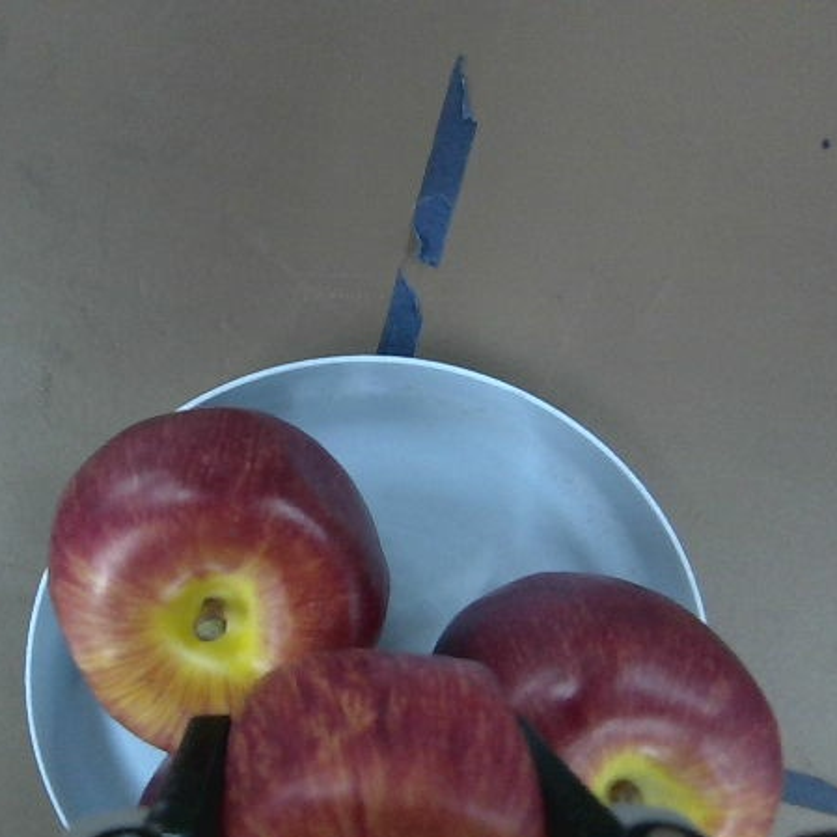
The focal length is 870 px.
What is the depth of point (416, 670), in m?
0.142
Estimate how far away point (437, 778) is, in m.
0.118
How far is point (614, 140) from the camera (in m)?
0.226
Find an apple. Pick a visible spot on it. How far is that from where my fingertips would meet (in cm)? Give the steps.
Where the fingertips would meet: pixel (357, 762), depth ≈ 16.0 cm
Apple: pixel (217, 554), depth ≈ 17.6 cm
Ahead = object depth - fingertip depth = 17.6 - 16.0 = 1.6 cm
Right of the fingertips ≈ -2.7 cm
Down from the fingertips ≈ -3.7 cm
Straight-line distance = sqrt(ahead^2 + right^2 + down^2) = sqrt(1.6^2 + (-2.7)^2 + (-3.7)^2) = 4.9 cm
